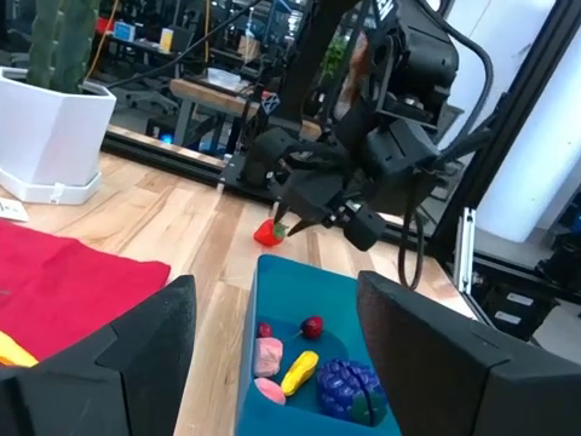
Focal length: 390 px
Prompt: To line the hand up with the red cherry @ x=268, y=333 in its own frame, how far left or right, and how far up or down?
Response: right 1.6 centimeters, down 16.5 centimeters

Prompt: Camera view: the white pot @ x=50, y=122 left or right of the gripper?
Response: left

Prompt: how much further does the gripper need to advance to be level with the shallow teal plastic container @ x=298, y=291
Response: around 26.3 centimeters

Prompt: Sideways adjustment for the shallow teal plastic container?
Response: right 5.1 centimeters

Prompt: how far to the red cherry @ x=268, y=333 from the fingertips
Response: around 26.7 centimeters

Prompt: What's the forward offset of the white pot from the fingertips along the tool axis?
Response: around 36.0 centimeters

